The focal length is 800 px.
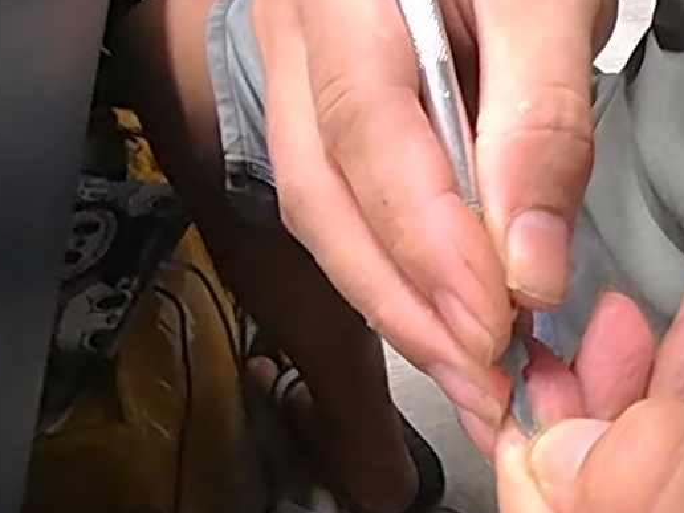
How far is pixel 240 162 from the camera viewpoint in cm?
53.9

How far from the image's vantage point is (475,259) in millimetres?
139

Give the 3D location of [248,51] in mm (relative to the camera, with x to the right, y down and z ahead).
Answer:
(-57, -133, 525)

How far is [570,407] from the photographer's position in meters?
0.147

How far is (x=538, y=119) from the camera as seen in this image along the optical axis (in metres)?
0.145

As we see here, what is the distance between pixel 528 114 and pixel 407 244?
0.033 metres

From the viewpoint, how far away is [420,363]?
0.498ft

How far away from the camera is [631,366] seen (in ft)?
0.500

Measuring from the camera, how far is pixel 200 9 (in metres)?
0.560

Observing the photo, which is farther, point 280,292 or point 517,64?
point 280,292

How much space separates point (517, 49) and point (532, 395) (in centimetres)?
6.8

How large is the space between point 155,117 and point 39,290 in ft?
0.633

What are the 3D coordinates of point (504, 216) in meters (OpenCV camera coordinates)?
(0.030, -0.007, 0.145)

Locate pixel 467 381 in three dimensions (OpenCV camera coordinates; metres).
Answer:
(0.023, 0.022, 0.145)

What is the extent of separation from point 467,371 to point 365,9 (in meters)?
0.074

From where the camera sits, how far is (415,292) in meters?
0.151

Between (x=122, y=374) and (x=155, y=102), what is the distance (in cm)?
21.2

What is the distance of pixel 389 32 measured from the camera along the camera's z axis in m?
0.156

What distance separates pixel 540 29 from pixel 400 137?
1.51 inches
